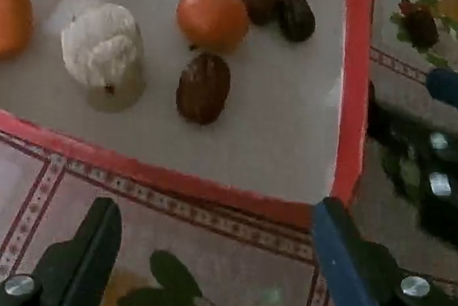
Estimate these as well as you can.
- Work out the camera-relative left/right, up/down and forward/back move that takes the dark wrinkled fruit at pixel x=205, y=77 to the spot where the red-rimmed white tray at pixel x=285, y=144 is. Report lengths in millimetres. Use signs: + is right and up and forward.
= (+36, -29, +15)
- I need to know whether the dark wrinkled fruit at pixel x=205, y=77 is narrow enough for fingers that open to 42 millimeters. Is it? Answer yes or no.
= Yes.
